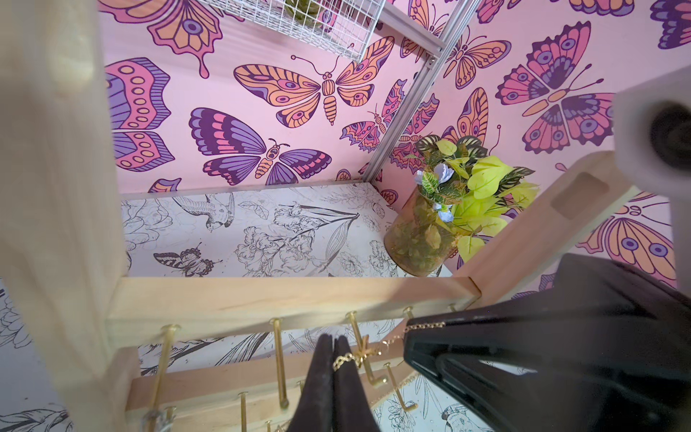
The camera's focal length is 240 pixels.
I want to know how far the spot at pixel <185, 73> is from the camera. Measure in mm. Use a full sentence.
From where the picture was taken, the spot at pixel <185, 73> is about 383 mm away.
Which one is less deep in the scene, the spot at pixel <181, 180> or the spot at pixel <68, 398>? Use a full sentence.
Of the spot at pixel <181, 180> and the spot at pixel <68, 398>, the camera is closer to the spot at pixel <68, 398>.
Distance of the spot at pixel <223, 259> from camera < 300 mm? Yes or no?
no
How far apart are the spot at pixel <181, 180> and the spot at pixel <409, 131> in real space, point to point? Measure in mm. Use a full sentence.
distance from the spot at pixel <181, 180> to the spot at pixel <409, 131> is roughly 621 mm
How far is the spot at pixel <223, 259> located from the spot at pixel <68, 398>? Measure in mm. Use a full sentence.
The distance of the spot at pixel <223, 259> from the spot at pixel <68, 398> is about 336 mm.
